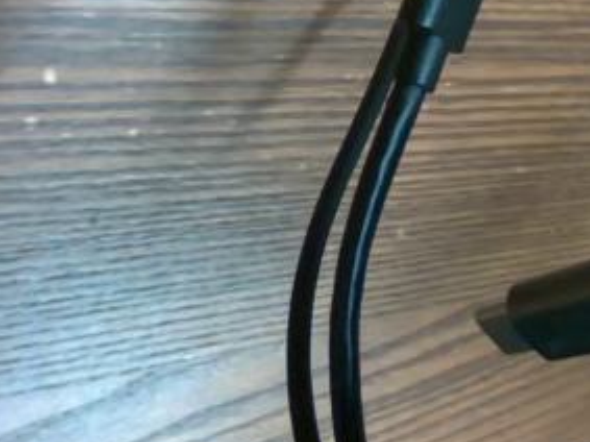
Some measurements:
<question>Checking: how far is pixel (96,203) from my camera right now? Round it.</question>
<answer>roughly 17 cm</answer>
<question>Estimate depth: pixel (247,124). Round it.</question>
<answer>roughly 17 cm</answer>
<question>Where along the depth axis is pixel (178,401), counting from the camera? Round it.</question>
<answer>roughly 20 cm</answer>
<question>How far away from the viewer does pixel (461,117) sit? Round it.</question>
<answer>roughly 19 cm</answer>
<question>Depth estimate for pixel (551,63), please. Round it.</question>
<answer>roughly 19 cm</answer>
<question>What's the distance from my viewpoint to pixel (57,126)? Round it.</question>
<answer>roughly 16 cm</answer>
